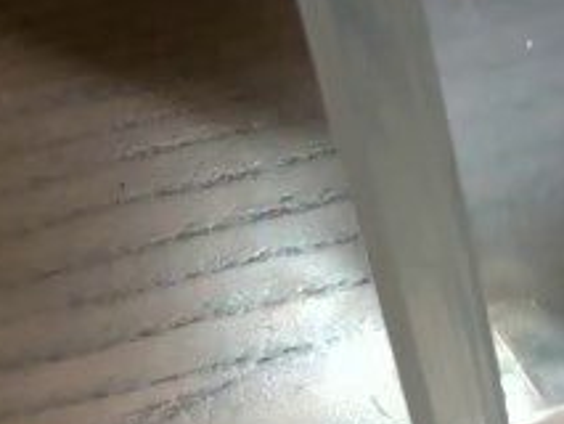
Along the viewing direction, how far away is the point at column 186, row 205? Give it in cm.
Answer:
~15.0 cm.
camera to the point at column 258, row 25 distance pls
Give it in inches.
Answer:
~5.5 in.
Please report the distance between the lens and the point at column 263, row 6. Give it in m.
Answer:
~0.140 m.
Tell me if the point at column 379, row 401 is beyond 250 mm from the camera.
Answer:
No.
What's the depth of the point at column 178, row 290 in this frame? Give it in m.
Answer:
~0.155 m.
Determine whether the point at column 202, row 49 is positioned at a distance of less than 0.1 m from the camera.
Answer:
No.
